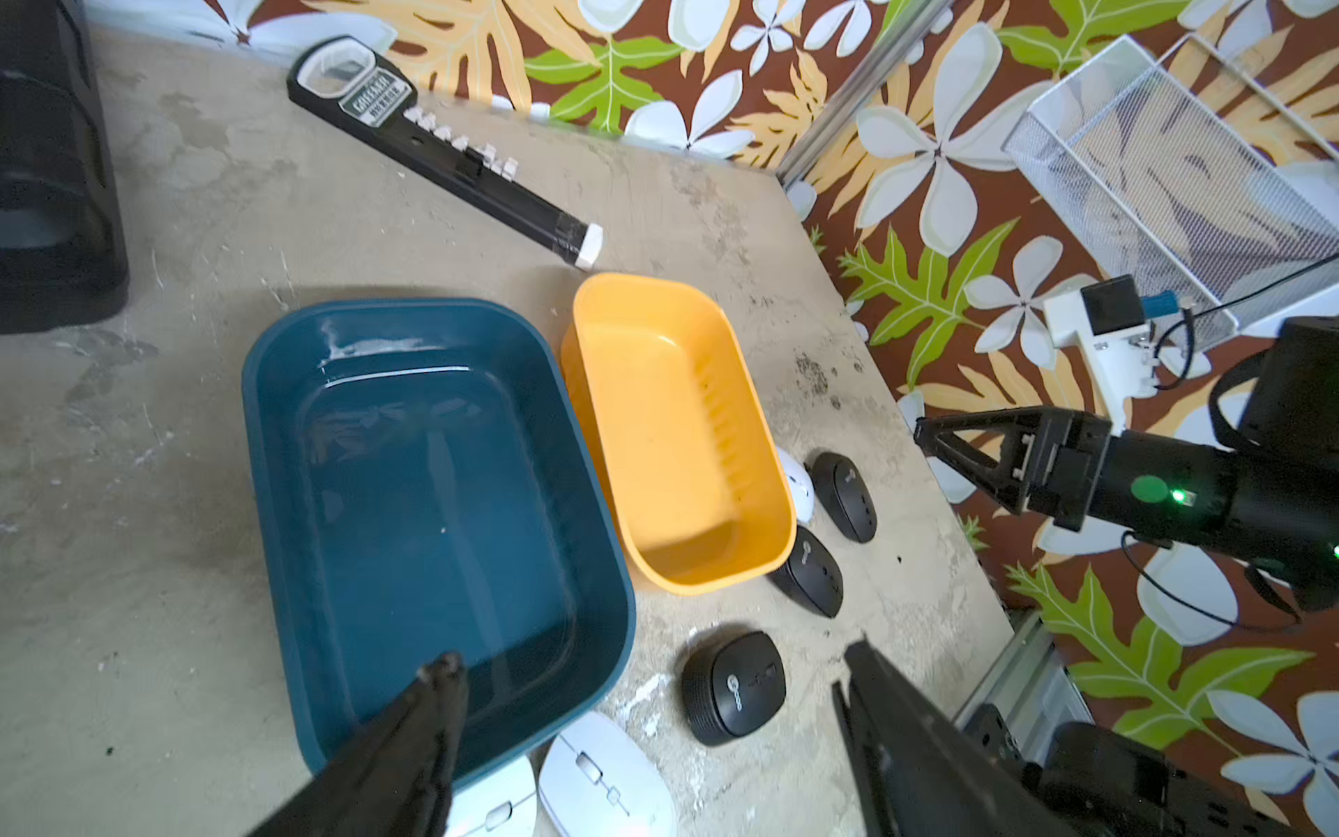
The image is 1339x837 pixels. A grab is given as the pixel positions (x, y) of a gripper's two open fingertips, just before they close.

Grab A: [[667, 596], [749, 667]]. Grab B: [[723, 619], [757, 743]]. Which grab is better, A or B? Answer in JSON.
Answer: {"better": "B", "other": "finger_hits_object"}

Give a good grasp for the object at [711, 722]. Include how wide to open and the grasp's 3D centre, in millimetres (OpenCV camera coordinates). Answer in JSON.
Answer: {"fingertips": [[717, 624], [748, 746]], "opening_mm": 80, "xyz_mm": [51, 195, 359]}

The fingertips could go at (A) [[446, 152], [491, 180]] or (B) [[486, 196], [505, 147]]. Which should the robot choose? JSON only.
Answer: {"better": "A", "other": "slips"}

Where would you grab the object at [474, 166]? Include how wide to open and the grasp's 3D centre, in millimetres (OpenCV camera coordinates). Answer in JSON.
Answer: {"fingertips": [[446, 141], [497, 186]], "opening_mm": 54, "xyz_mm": [-175, -210, 425]}

